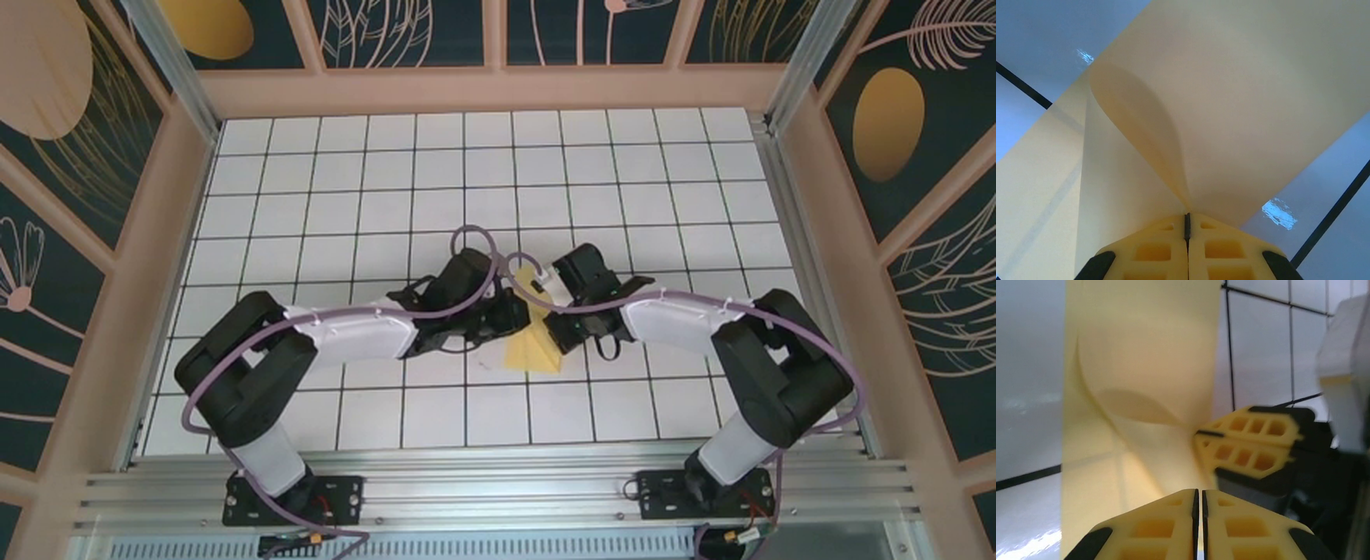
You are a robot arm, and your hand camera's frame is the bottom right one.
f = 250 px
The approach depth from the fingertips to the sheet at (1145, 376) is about 0.07 meters.
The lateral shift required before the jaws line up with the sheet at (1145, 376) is 0.03 meters left.
